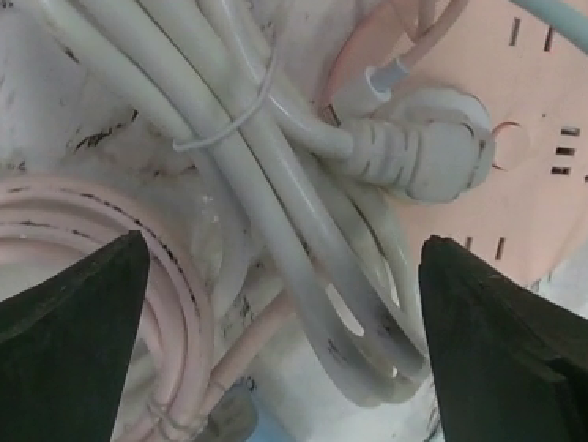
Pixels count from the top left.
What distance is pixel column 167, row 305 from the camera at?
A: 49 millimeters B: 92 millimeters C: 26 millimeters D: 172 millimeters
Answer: D
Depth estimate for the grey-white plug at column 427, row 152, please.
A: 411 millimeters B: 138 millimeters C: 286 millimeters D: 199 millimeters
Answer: B
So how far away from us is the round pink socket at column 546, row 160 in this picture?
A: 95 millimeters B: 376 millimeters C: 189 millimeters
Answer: C
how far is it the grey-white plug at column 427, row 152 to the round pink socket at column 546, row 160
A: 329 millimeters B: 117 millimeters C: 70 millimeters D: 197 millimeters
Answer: C
